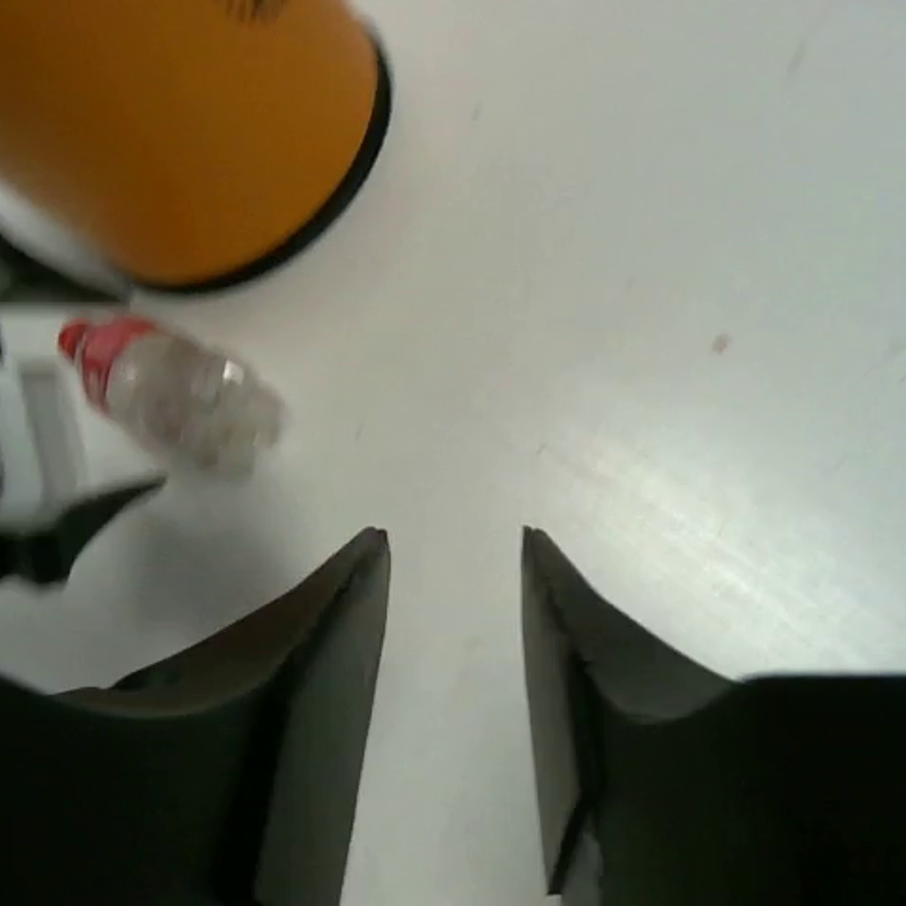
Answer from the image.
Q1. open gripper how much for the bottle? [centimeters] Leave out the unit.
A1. 6.1

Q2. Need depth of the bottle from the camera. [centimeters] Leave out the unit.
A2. 36.9

